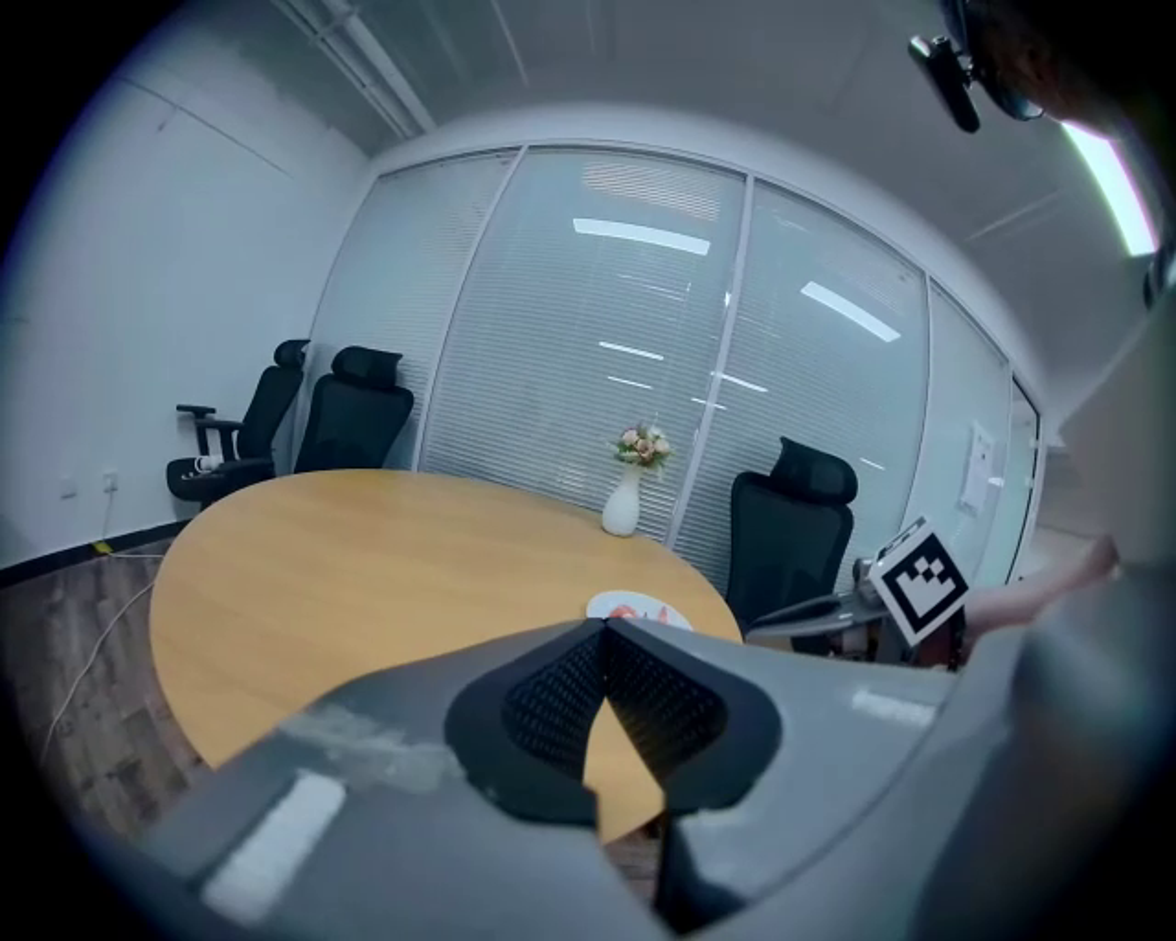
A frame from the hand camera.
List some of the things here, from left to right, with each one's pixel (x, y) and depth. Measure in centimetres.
- black office chair: [359, 410], 93.5 cm
- white plate: [605, 603], 38.0 cm
- white vase: [621, 508], 73.7 cm
- flower bouquet: [642, 447], 68.5 cm
- black office chair: [792, 526], 75.0 cm

